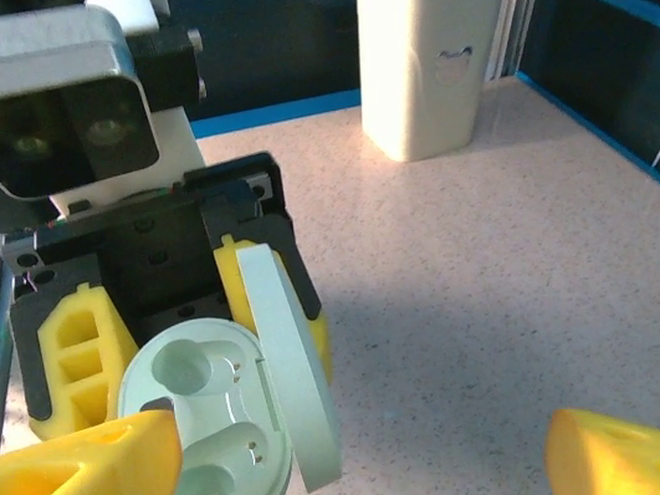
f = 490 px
Query: The spot at pixel (40, 146) — depth in millimetres?
Result: 123 mm.
Query: What's the depth to the spot at pixel (461, 362) in millimetres?
Result: 402 mm.
Query: Which is nearer to the camera, would you say: the spot at pixel (154, 430) or the spot at pixel (532, 88)?
Result: The spot at pixel (154, 430).
Query: Which is at a greater distance from the camera, the spot at pixel (8, 20) or the spot at pixel (436, 164)?
Result: The spot at pixel (436, 164).
Query: Where along the depth axis is the spot at pixel (559, 147), counting from the camera in millimetres?
Result: 623 mm.
